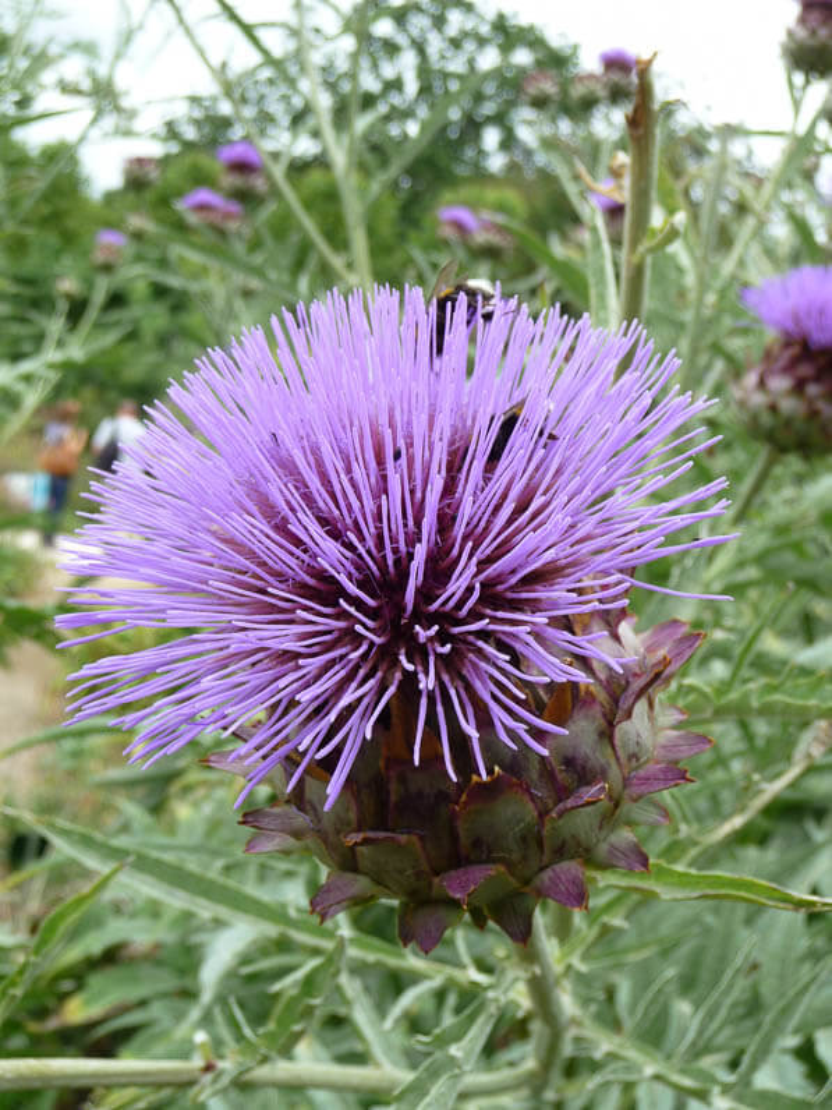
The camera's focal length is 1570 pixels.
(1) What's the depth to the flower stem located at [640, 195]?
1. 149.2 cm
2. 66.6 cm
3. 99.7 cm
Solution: 2
